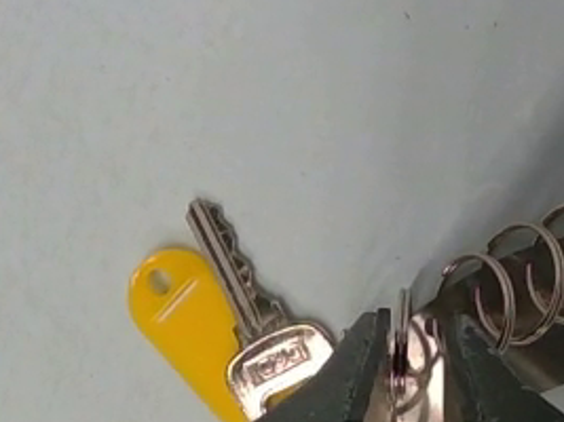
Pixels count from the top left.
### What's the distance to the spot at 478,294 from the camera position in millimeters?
The camera is 159 millimetres from the spot at 478,294.

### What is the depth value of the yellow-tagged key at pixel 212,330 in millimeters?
I'd say 190 millimetres.

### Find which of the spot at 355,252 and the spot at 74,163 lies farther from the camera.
The spot at 74,163 sits farther back.

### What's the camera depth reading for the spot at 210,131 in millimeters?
Maybe 184 millimetres.

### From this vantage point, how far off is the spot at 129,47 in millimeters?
It's roughly 191 millimetres from the lens.

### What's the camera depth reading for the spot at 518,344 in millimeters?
Close to 156 millimetres.

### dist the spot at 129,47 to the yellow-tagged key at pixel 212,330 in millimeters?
They're about 65 millimetres apart.

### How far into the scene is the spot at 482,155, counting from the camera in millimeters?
It's roughly 156 millimetres from the lens.

